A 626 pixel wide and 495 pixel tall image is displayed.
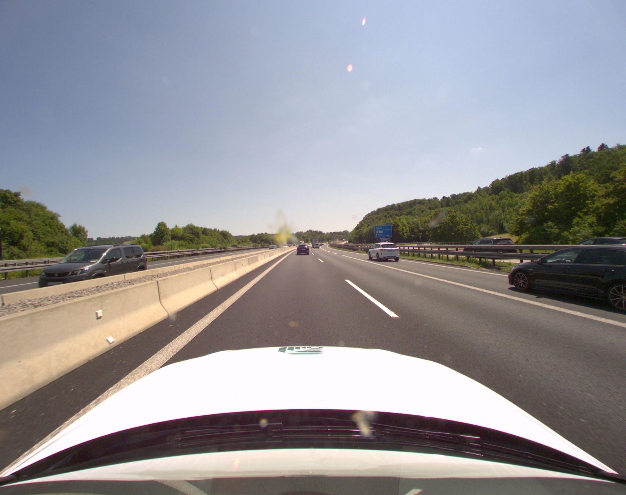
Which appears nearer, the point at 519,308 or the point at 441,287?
the point at 519,308

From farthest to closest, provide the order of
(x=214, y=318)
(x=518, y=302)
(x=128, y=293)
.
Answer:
(x=518, y=302) → (x=214, y=318) → (x=128, y=293)

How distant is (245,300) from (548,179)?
149 ft

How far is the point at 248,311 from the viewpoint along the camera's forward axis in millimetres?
6282

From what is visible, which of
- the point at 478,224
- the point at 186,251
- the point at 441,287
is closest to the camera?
the point at 441,287

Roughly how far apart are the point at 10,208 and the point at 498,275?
66.6 metres

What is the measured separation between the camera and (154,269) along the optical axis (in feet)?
33.5

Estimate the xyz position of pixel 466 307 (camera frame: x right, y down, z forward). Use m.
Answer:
(3.55, 1.39, 6.70)

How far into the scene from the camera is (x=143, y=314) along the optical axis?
199 inches

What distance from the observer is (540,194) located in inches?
1435

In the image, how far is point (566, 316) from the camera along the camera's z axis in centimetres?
589

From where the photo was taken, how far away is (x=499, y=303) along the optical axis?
23.7 ft

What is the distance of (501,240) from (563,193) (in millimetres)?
20681

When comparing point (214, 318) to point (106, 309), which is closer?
point (106, 309)

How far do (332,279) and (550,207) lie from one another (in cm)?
3617

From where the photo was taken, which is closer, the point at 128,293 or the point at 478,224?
the point at 128,293

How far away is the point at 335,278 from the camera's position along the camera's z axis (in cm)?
1258

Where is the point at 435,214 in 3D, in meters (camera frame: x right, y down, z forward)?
(29.47, -7.90, 68.57)

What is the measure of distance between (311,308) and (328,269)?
10.0 meters

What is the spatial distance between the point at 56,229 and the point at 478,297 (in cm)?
6342

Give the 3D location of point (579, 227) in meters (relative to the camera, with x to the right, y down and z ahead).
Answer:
(27.58, -2.10, 30.39)

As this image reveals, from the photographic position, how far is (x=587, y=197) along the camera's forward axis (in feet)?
108

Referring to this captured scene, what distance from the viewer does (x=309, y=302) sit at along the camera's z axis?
7280 mm
